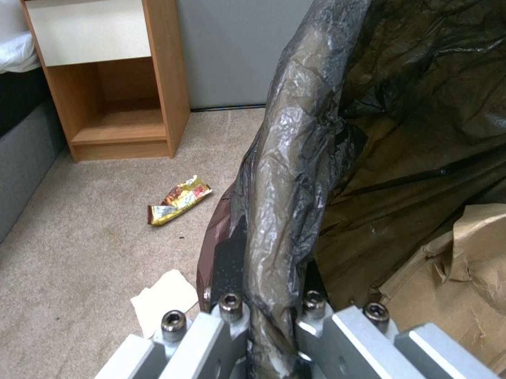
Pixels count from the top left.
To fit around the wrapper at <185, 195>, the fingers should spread 7cm.
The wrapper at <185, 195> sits 86cm from the camera.
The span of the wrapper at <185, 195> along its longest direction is 18cm.
